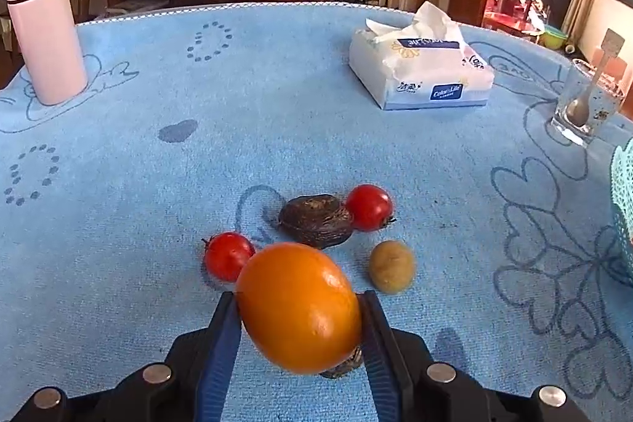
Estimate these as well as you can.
<question>Passing an item from the spot of the tissue pack seen at (420, 66) to the spot of the big orange fruit seen at (297, 302), which image direction does it move: left or right?</question>
<answer>left</answer>
<question>Which direction, as seen by the camera, would carry the big orange fruit seen at (297, 302) toward the tissue pack seen at (420, 66) rather than away from it: left or right?</question>
<answer>right</answer>
<question>Sweeping your gaze up the frame from its lower edge, which would you notice first, the red tomato seen at (372, 207) or the tissue pack seen at (420, 66)?</question>
<answer>the red tomato</answer>
<question>For an observer way out past the red tomato seen at (372, 207) and the big orange fruit seen at (297, 302), facing the camera, which would be the foreground object, the big orange fruit seen at (297, 302) or the red tomato seen at (372, 207)?</question>
<answer>the red tomato</answer>
